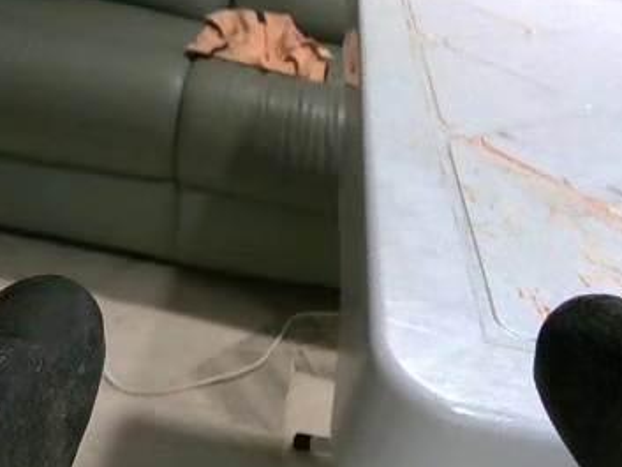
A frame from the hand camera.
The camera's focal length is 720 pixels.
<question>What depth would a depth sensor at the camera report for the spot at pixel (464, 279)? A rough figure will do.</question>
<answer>0.23 metres</answer>
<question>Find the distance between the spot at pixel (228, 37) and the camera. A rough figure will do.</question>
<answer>1.20 metres</answer>
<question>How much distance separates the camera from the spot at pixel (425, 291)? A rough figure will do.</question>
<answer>0.22 metres</answer>
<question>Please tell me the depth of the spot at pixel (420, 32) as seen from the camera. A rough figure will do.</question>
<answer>0.48 metres</answer>
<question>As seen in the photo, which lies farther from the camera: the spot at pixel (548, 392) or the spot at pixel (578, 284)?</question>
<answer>the spot at pixel (578, 284)</answer>
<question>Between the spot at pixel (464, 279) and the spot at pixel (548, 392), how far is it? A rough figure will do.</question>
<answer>0.13 metres</answer>
